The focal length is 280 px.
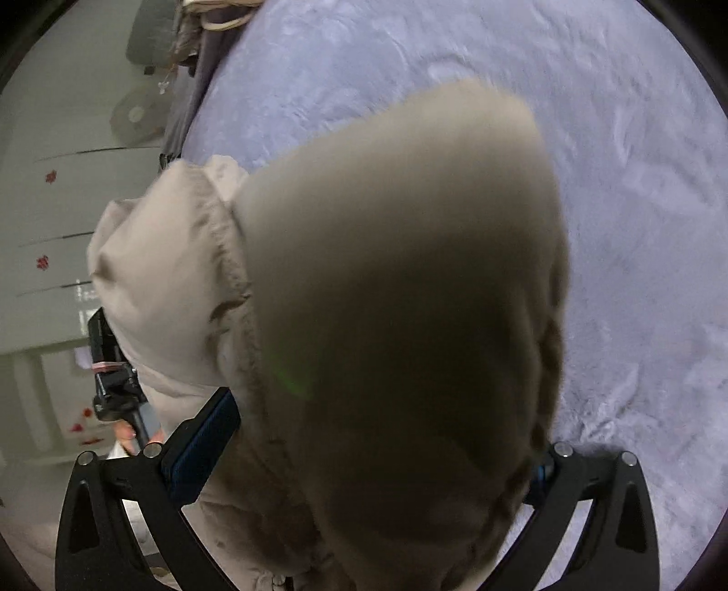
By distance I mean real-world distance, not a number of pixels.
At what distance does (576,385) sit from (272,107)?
331mm

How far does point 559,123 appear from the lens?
0.285 feet

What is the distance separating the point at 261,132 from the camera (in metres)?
0.24

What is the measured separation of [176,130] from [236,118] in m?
0.78

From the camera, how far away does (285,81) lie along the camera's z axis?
0.20 metres

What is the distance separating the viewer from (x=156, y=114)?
50.11 inches

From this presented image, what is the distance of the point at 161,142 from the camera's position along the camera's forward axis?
156.8 cm

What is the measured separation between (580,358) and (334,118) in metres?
0.21

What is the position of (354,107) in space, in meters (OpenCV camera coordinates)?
(-0.002, -0.132, 0.148)

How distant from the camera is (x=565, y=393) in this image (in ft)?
0.35

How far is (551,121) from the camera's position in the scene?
0.09 m

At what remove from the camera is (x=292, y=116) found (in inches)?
7.84

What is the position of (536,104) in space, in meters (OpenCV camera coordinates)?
(0.092, -0.106, 0.092)

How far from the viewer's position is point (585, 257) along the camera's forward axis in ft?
0.31

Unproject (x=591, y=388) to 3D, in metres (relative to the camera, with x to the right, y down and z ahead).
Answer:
(0.112, 0.038, 0.095)
